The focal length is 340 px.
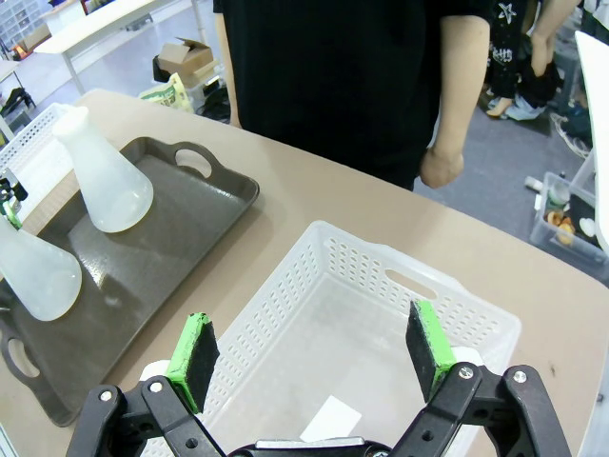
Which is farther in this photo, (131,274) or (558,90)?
(558,90)

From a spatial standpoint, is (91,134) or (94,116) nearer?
(91,134)

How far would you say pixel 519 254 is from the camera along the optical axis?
36.9cm

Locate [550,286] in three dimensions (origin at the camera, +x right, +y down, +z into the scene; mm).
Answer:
(295, 58, 339)

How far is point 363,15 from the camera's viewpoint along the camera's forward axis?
364 millimetres

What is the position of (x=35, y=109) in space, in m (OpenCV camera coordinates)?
(-2.961, -1.411, 2.747)

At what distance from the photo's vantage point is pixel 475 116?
1.955m

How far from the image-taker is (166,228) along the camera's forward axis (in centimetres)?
43.5

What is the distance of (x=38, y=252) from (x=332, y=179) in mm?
397

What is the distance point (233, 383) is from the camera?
308 millimetres

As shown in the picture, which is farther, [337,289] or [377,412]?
[337,289]

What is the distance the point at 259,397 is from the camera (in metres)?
0.308

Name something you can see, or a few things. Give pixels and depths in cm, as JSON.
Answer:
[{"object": "small white label", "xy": [324, 417], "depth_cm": 29.3}]

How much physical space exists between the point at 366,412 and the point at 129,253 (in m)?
0.348

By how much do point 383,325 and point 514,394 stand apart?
0.896ft

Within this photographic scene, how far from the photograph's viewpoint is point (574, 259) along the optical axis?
1.250 meters

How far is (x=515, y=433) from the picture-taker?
0.241ft

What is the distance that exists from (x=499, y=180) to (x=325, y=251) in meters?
1.674
